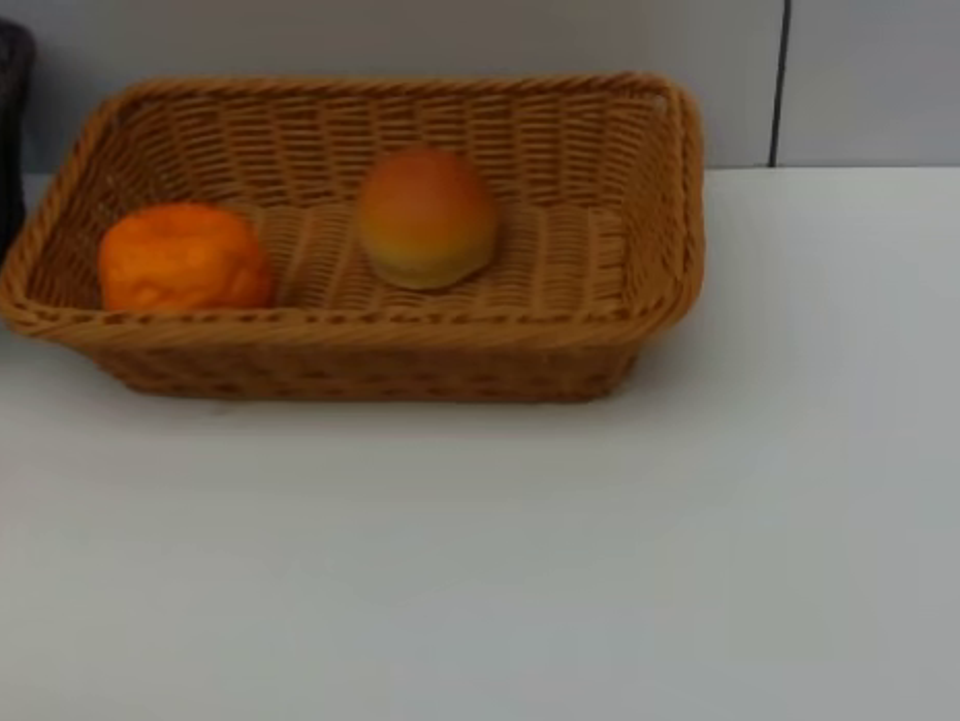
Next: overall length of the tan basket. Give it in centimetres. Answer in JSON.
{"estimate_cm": 29.0}
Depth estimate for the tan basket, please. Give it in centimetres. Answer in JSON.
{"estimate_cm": 51.0}
